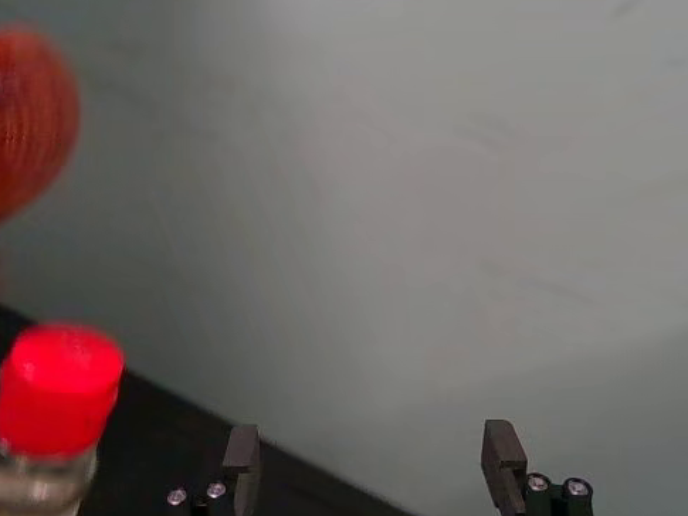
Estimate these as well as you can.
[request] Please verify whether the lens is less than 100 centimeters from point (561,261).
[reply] Yes.
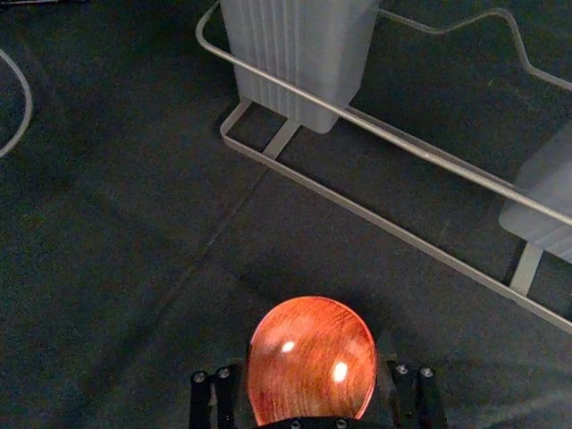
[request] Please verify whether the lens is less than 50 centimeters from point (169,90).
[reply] Yes.
